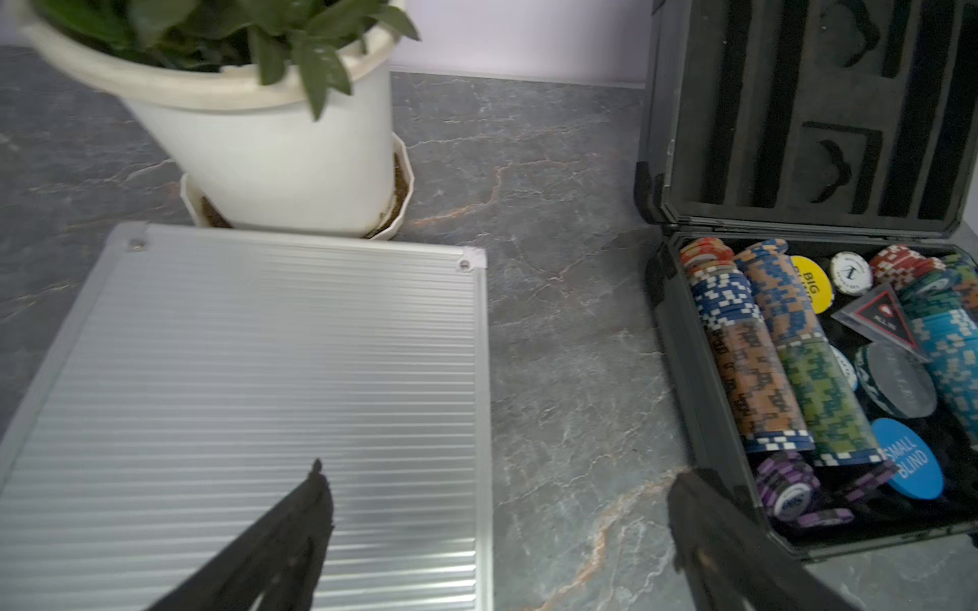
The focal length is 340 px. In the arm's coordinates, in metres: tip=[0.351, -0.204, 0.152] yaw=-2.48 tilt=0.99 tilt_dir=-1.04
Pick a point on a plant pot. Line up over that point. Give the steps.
Plant pot: pixel (264, 154)
Going straight down, the gripper lands at: (462, 499)
Offset right in the picture ~ -0.112 m
Offset up in the picture ~ 0.144 m
Picture right, in the arm's axes = (cos(yaw), sin(yaw)) = (cos(-2.48), sin(-2.48)) = (-0.789, -0.614)
Picture up, in the arm's axes = (-sin(yaw), cos(yaw)) = (0.614, -0.789)
Move = offset right * picture right + offset up * picture up = -0.112 * (-0.789, -0.614) + 0.144 * (0.614, -0.789) = (0.177, -0.045) m
New position = tip + move = (0.351, -0.204) + (0.177, -0.045) = (0.528, -0.249) m
Distance to move = sqrt(0.177**2 + (-0.045)**2) = 0.183 m
Lined up to begin with (within 0.02 m)? 0.183 >= 0.02, so no
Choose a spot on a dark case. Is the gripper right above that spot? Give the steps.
Dark case: pixel (793, 159)
Going straight down, the gripper lands at: (462, 499)
Offset right in the picture ~ 0.270 m
Offset up in the picture ~ 0.238 m
Picture right, in the arm's axes = (cos(yaw), sin(yaw)) = (cos(-2.48), sin(-2.48)) = (-0.789, -0.614)
Picture up, in the arm's axes = (-sin(yaw), cos(yaw)) = (0.614, -0.789)
Move = offset right * picture right + offset up * picture up = 0.270 * (-0.789, -0.614) + 0.238 * (0.614, -0.789) = (-0.067, -0.354) m
New position = tip + move = (0.351, -0.204) + (-0.067, -0.354) = (0.284, -0.558) m
Distance to move = sqrt((-0.067)**2 + (-0.354)**2) = 0.360 m
Lined up (within 0.02 m)? 0.360 >= 0.02, so no
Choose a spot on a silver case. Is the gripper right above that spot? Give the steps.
Silver case: pixel (264, 371)
Going straight down, the gripper lands at: (462, 499)
Offset right in the picture ~ -0.101 m
Offset up in the picture ~ 0.052 m
Picture right, in the arm's axes = (cos(yaw), sin(yaw)) = (cos(-2.48), sin(-2.48)) = (-0.789, -0.614)
Picture up, in the arm's axes = (-sin(yaw), cos(yaw)) = (0.614, -0.789)
Move = offset right * picture right + offset up * picture up = -0.101 * (-0.789, -0.614) + 0.052 * (0.614, -0.789) = (0.112, 0.021) m
New position = tip + move = (0.351, -0.204) + (0.112, 0.021) = (0.463, -0.183) m
Distance to move = sqrt(0.112**2 + 0.021**2) = 0.114 m
Lined up (within 0.02 m)? 0.114 >= 0.02, so no
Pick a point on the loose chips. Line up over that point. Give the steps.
Loose chips: pixel (788, 487)
Going straight down, the gripper lands at: (462, 499)
Offset right in the picture ~ 0.200 m
Offset up in the picture ~ 0.006 m
Picture right, in the arm's axes = (cos(yaw), sin(yaw)) = (cos(-2.48), sin(-2.48)) = (-0.789, -0.614)
Picture up, in the arm's axes = (-sin(yaw), cos(yaw)) = (0.614, -0.789)
Move = offset right * picture right + offset up * picture up = 0.200 * (-0.789, -0.614) + 0.006 * (0.614, -0.789) = (-0.154, -0.128) m
New position = tip + move = (0.351, -0.204) + (-0.154, -0.128) = (0.197, -0.332) m
Distance to move = sqrt((-0.154)**2 + (-0.128)**2) = 0.200 m
Lined up to begin with (within 0.02 m)? 0.200 >= 0.02, so no
